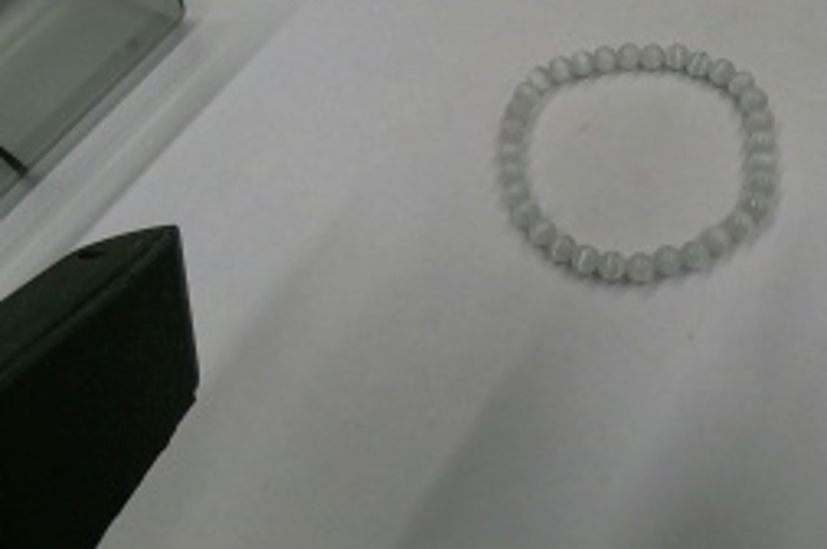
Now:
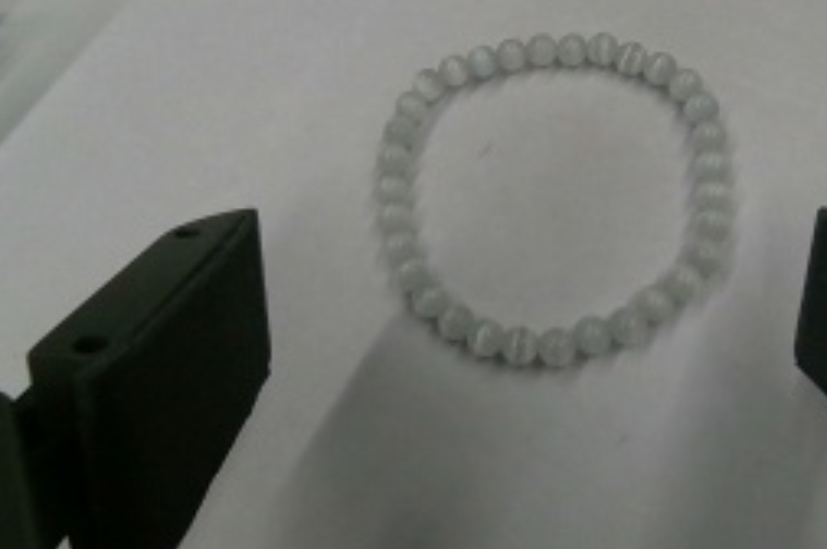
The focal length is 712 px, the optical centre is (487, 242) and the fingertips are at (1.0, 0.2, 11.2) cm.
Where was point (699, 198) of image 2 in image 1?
[751, 164]
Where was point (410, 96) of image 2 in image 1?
[526, 85]
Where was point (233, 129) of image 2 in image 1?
[382, 107]
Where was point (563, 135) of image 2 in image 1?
[645, 118]
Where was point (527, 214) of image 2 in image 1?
[617, 173]
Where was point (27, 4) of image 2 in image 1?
[216, 13]
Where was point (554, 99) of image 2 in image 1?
[637, 93]
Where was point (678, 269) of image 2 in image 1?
[736, 214]
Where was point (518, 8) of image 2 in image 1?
[609, 24]
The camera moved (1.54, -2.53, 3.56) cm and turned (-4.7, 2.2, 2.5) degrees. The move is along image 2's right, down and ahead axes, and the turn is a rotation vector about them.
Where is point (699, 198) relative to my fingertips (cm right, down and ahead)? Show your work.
Match in image 1: (751, 164)
Lens distortion: small
With the camera's turn undone = (751, 164) rotated by (4.7, -2.2, -2.5) degrees = (719, 95)
Disparity in y = 95 - 198 = -103 px
Pixels from centre = 95 - 242 = -147 px
Depth = (focal length · move down - pixels from centre · move ahead) / disparity = (712 · (-2.53) - (-147) · 3.56) / (-103) = (-1801.36 - (-523.32)) / (-103) = -1278.04 / (-103) = 12.4 cm
Right of the camera = (x - centre x) · depth / focal length = (699 - 487) · 12.4 / 712 = 3.7 cm
Down from the camera = (y - centre y) · depth / focal length = (198 - 242) · 12.4 / 712 = -0.8 cm
Offset = (right, down, depth) - fingertips = (3.7, -0.8, 12.4) - (1.0, 0.2, 11.2) = (2.7, -1.0, 1.2) cm
Between the fingers? maybe
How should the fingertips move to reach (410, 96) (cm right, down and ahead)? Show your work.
Match in image 1: (526, 85)
Lens distortion: small
With the camera's turn undone = (526, 85) rotated by (4.7, -2.2, -2.5) degrees = (491, 22)
Disparity in x = 491 - 410 = 81 px
Pixels from centre = 491 - 487 = 4 px
Depth = (focal length · move right - pixels from centre · move ahead) / disparity = (712 · 1.54 - 4 · 3.56) / 81 = (1096.48 - 14.24) / 81 = 1082.24 / 81 = 13.4 cm
Right of the camera = (x - centre x) · depth / focal length = (410 - 487) · 13.4 / 712 = -1.4 cm
Down from the camera = (y - centre y) · depth / focal length = (96 - 242) · 13.4 / 712 = -2.7 cm
Offset = (right, down, depth) - fingertips = (-1.4, -2.7, 13.4) - (1.0, 0.2, 11.2) = (-2.4, -2.9, 2.2) cm
Between the fingers? no
